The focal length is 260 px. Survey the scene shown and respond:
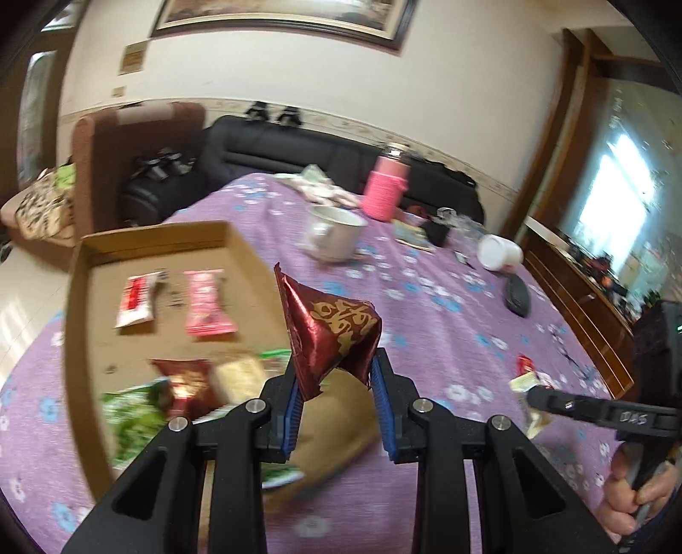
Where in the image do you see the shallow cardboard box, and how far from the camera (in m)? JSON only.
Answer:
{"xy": [154, 243], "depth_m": 0.258}

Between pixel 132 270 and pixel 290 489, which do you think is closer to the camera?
pixel 290 489

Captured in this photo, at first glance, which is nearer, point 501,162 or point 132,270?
point 132,270

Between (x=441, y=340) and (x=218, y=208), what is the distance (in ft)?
1.365

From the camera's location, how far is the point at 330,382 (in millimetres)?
214

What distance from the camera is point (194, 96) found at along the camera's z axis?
1.283 metres

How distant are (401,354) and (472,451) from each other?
0.702ft

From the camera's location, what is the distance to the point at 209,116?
138.5 cm

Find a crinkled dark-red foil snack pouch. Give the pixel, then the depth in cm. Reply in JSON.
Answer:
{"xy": [330, 330], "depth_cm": 9.7}

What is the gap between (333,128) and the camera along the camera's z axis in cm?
148.1

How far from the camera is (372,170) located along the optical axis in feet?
4.656

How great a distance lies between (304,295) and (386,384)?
0.047 meters

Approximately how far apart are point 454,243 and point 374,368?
60.3 cm

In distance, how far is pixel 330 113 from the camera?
1.424m

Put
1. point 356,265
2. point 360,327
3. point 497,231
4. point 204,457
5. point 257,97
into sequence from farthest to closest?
point 497,231 → point 257,97 → point 356,265 → point 360,327 → point 204,457

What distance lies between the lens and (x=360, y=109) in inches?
55.27

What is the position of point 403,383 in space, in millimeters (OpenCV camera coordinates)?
(24, 37, 92)

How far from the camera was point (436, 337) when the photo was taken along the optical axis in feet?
1.020

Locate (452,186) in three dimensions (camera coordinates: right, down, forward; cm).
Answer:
(72.0, -63.4, 147.1)
